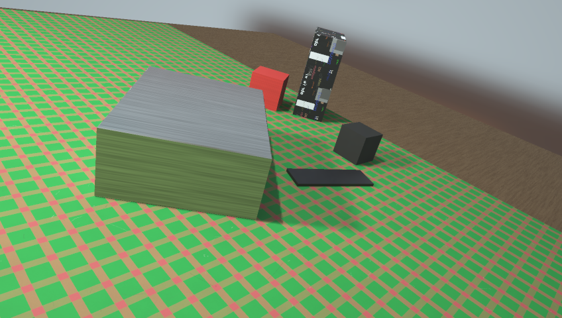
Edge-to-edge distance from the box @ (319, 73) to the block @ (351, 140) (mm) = 86
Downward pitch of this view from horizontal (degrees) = 26
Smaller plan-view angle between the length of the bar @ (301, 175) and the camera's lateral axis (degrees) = 22
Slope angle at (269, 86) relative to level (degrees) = 90
